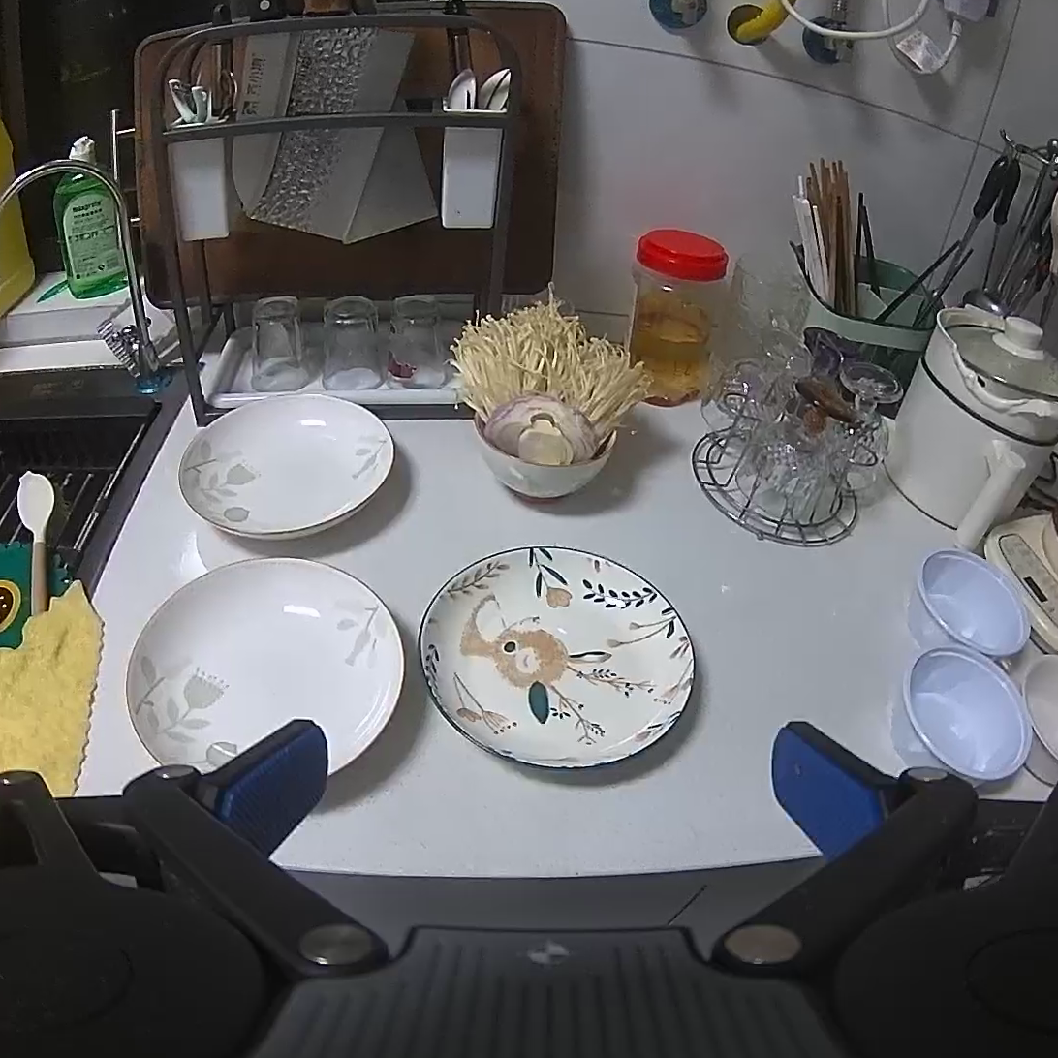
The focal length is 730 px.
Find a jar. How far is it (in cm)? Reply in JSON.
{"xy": [679, 269], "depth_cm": 66.6}
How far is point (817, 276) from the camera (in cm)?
67.0
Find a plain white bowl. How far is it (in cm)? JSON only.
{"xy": [965, 602], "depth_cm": 59.3}
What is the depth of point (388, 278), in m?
0.659
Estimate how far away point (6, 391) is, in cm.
66.6
